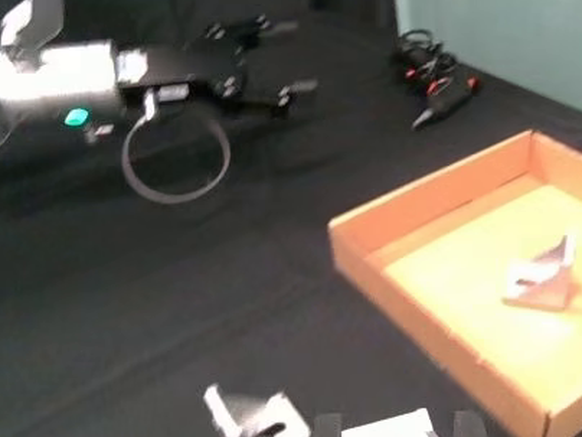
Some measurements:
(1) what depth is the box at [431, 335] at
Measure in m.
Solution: The depth is 0.321 m.
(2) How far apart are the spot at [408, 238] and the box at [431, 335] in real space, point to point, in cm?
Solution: I get 11.8 cm.
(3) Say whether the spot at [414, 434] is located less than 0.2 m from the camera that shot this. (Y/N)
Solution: Y
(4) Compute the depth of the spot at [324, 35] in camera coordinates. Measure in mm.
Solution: The spot at [324, 35] sits about 821 mm away.
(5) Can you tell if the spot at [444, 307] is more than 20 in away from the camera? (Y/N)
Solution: N
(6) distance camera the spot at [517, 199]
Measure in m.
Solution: I'd estimate 0.446 m.
